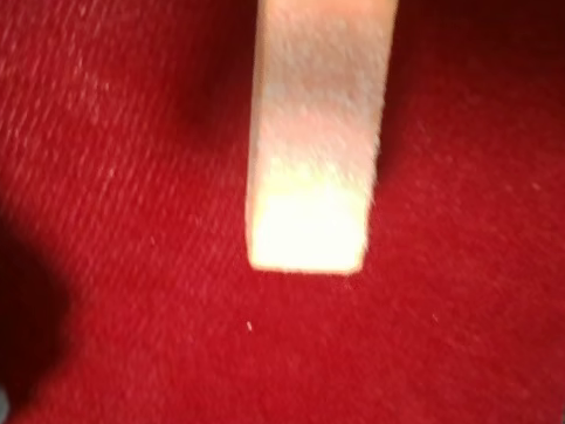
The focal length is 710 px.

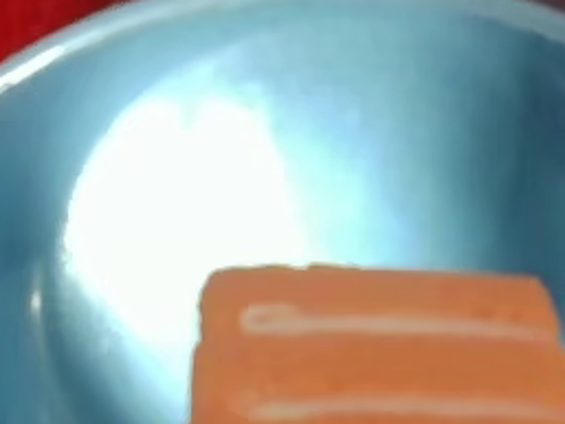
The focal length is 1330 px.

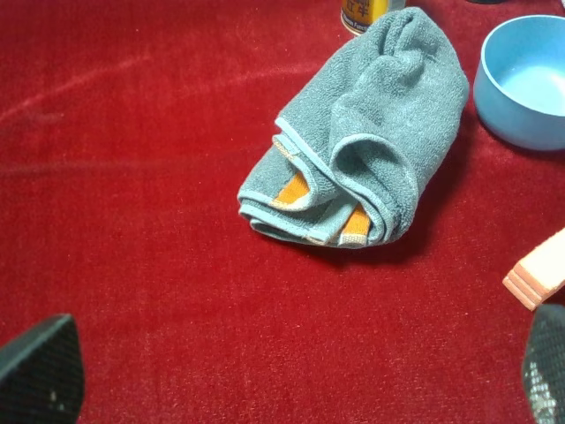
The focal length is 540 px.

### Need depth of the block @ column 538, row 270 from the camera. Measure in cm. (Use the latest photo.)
Its depth is about 35.4cm.

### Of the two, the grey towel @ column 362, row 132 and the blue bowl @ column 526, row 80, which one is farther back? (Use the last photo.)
The blue bowl sits farther back.

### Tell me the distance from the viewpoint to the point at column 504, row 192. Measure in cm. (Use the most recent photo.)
Around 42.9cm.

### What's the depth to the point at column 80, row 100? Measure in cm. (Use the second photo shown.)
17.5cm, roughly.

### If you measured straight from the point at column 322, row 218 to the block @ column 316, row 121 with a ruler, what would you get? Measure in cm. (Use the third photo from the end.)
Straight line: 2.2cm.

